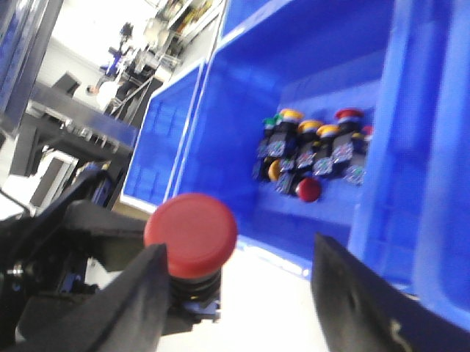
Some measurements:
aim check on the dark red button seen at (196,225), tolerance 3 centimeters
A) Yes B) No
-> A
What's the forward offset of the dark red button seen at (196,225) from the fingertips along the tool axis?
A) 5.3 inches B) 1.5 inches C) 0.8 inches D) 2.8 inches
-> C
